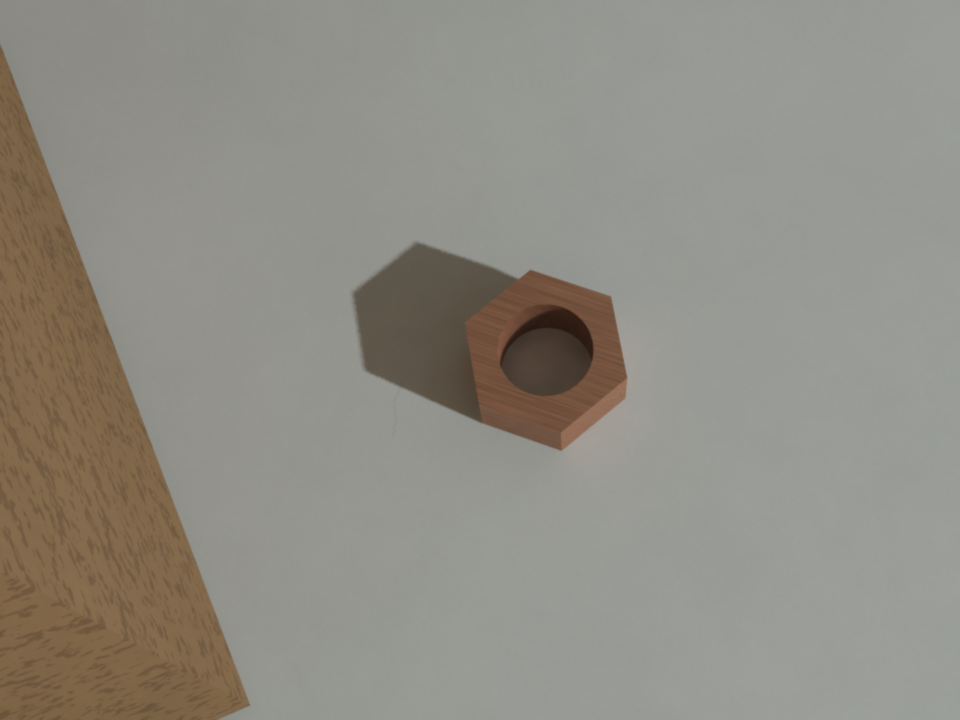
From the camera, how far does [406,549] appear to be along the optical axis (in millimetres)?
387

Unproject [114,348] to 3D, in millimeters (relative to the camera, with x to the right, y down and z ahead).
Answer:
(-83, -3, 401)

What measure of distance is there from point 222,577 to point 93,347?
2.30 inches

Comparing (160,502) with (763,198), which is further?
(763,198)

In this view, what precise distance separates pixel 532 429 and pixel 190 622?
8.5 cm

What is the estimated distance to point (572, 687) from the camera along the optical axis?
0.377 m

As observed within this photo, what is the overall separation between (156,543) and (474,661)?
77 millimetres

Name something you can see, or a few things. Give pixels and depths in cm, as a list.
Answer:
- nut [531,313]: 38.8 cm

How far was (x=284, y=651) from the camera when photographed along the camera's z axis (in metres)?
0.382

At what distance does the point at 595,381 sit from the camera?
378mm

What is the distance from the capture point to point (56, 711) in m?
0.304

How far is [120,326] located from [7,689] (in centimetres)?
14.4

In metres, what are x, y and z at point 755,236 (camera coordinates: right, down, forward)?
(0.062, -0.028, 0.403)

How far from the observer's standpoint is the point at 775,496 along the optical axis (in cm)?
38.6

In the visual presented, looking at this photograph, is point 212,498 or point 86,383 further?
point 212,498

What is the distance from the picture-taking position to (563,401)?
377mm

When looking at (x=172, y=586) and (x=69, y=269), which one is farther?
(x=69, y=269)

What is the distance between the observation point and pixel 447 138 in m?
0.414
